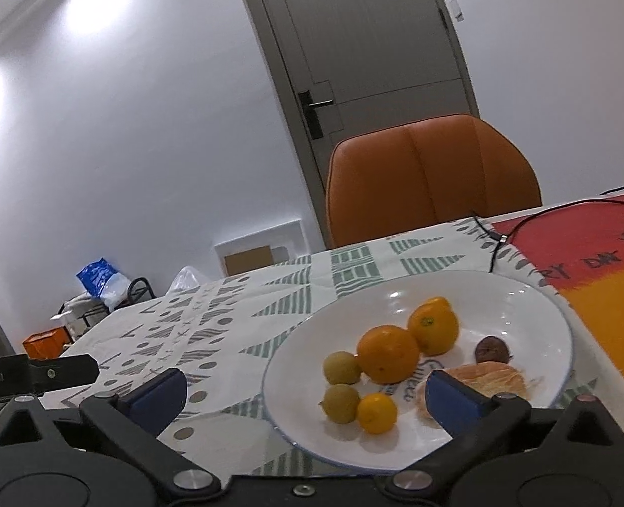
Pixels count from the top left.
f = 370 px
The z-distance from the camera to the point at 206,225 is 1.88 meters.
distance from the point at 165,140 to the point at 129,23 is roughly 0.73 meters
The range from the camera to the point at 129,23 is 1.54 meters.
A string stretched from the point at 143,137 to the point at 206,225 would measure 0.59 meters.
